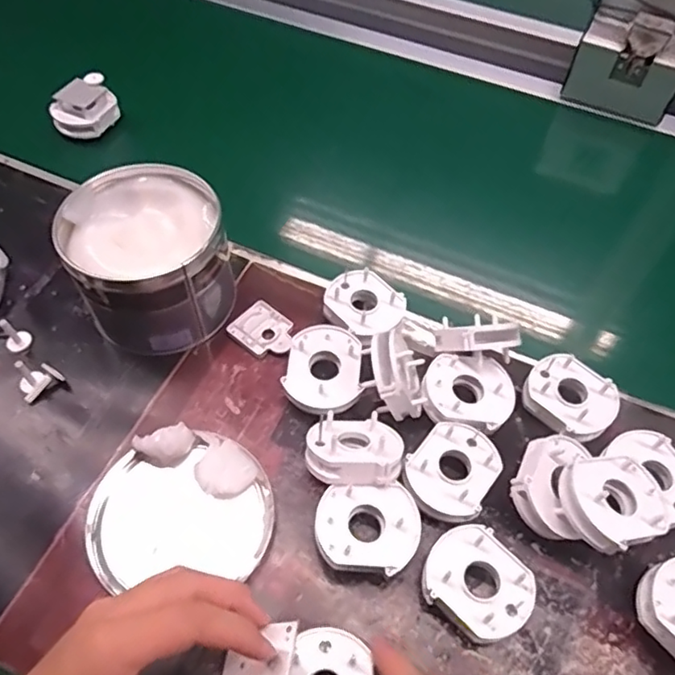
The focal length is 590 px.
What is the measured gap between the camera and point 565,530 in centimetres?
40.8

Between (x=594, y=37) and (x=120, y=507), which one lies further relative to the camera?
(x=594, y=37)

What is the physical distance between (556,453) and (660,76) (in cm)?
51.5

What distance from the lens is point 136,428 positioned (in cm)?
47.5

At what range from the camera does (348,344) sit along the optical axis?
0.48 m

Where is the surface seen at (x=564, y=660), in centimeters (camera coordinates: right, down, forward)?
(15.0, 21.3, 39.0)

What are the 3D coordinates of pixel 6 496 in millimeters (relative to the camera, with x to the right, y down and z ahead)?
(-247, 119, 441)

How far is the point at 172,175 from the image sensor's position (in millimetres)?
510

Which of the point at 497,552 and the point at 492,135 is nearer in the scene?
the point at 497,552

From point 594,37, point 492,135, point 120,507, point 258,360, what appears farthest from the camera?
point 492,135

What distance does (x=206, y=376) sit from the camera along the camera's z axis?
1.648 feet

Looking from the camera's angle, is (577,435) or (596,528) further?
(577,435)

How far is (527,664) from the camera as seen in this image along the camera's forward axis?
38.7 cm

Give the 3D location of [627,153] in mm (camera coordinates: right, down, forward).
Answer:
(392, -249, 801)

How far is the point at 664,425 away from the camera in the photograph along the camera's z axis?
1.622 feet

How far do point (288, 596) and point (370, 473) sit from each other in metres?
0.10

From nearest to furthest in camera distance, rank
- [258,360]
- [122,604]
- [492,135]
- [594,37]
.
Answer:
[122,604], [258,360], [594,37], [492,135]

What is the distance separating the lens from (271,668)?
31.0 cm

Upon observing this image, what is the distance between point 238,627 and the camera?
0.997 ft

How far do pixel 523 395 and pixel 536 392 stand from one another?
0.044ft

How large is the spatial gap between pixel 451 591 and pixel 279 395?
0.20 metres

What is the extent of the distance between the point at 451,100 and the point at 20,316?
68.3 centimetres

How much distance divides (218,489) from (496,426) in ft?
0.71
